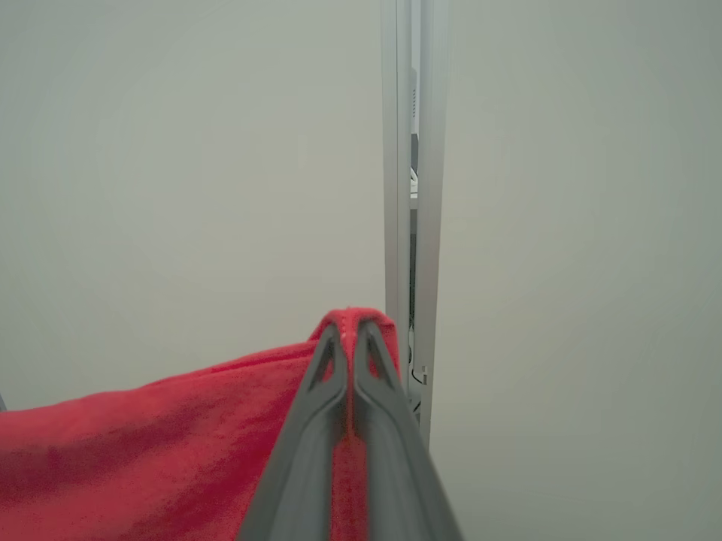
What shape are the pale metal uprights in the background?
They are long, straight and narrow.
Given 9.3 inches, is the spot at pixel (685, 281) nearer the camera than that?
No
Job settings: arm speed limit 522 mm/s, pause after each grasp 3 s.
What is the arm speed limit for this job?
522 mm/s
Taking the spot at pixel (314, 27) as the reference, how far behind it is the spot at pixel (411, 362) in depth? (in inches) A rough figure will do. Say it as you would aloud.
Four inches
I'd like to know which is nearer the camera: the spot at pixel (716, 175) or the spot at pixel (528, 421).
The spot at pixel (716, 175)
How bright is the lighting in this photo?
Dim but even
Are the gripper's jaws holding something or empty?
They are pinched shut on a piece of red fabric.
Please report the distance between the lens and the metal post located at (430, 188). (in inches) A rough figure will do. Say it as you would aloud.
Twenty inches
